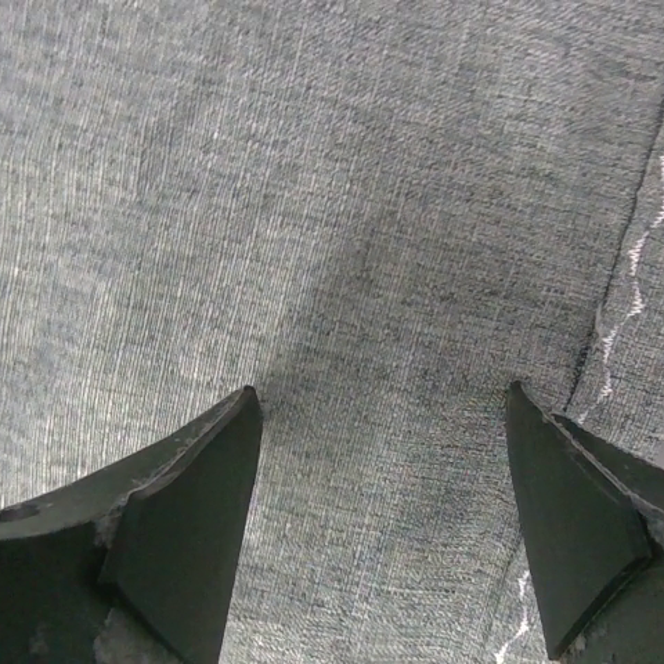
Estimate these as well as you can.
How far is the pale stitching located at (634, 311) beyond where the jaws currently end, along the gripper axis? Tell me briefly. 0.6 inches.
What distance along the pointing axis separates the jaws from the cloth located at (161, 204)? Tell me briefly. It's 1.5 inches.
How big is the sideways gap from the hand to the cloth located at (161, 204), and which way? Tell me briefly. Estimate: 2.2 inches to the left.
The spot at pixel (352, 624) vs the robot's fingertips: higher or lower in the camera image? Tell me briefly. In the camera image, the spot at pixel (352, 624) appears lower than the robot's fingertips.
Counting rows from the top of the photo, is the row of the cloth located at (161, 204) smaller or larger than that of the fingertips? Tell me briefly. The row number is smaller for the cloth located at (161, 204).
